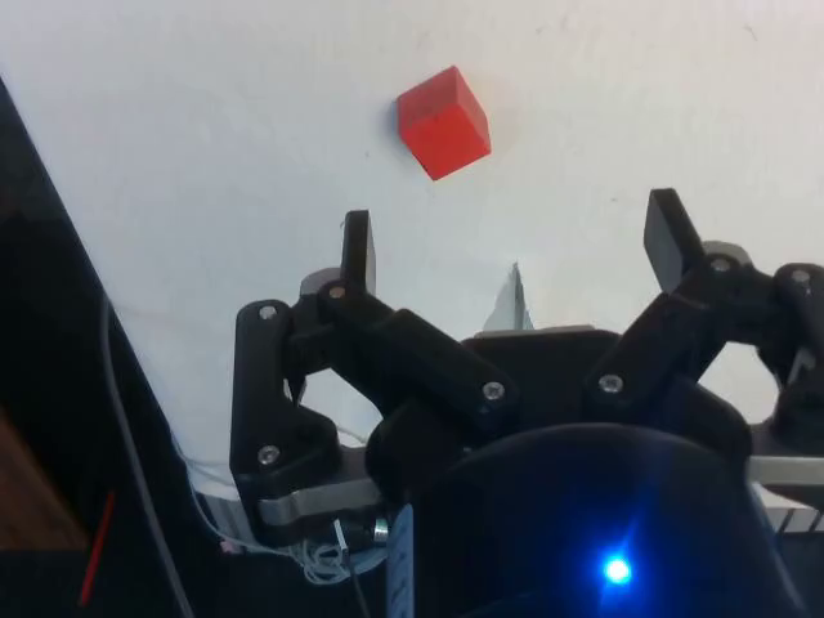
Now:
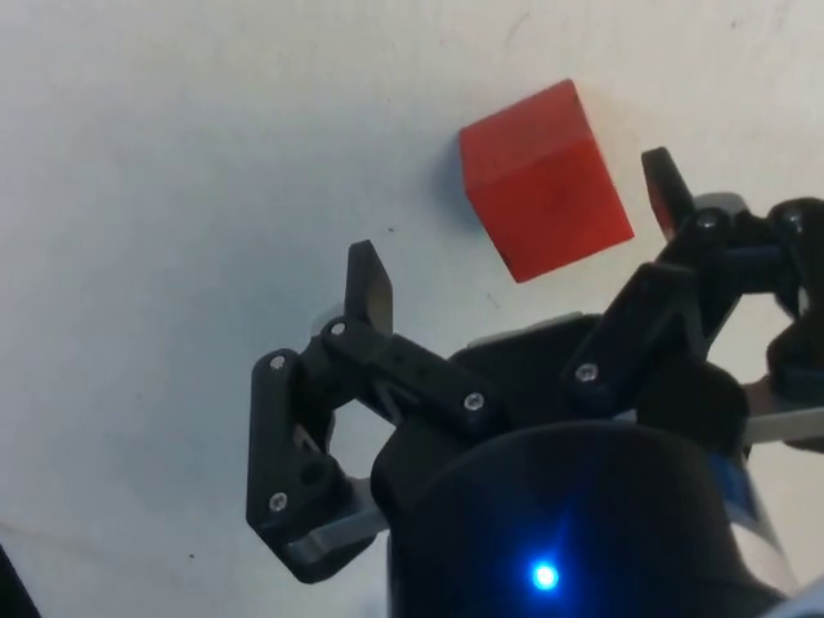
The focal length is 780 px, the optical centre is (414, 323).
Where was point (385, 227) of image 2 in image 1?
[362, 152]
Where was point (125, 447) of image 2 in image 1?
[217, 297]
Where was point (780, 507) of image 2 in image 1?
[629, 313]
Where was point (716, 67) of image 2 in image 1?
[534, 53]
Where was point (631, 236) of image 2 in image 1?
[489, 152]
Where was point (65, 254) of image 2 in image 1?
[179, 179]
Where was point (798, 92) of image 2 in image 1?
[583, 62]
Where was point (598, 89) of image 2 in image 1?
[471, 69]
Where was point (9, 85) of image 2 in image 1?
[148, 87]
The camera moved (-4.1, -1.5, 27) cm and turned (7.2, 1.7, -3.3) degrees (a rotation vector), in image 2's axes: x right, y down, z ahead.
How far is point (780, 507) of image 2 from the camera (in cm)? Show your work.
Same point in image 1: (629, 313)
Lens distortion: small
Corrected for the turn = (629, 313) rotated by (-7.2, -1.7, 3.3) degrees = (603, 423)
Shift in x = 603 - 780 = -177 px
Pixels from centre = 603 - 414 = 189 px
Depth = (focal length * move right - pixels from centre * move ahead) / shift = (780 * (-4.1) - 189 * 27) / (-177) = (-3198 - 5103) / (-177) = -8301 / (-177) = 46.9 cm
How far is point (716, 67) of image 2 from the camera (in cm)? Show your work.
Same point in image 1: (534, 53)
Lens distortion: small
Corrected for the turn = (534, 53) rotated by (-7.2, -1.7, 3.3) degrees = (519, 166)
Shift in x = 519 - 716 = -197 px
Pixels from centre = 519 - 414 = 105 px
Depth = (focal length * move right - pixels from centre * move ahead) / shift = (780 * (-4.1) - 105 * 27) / (-197) = (-3198 - 2835) / (-197) = -6033 / (-197) = 30.6 cm
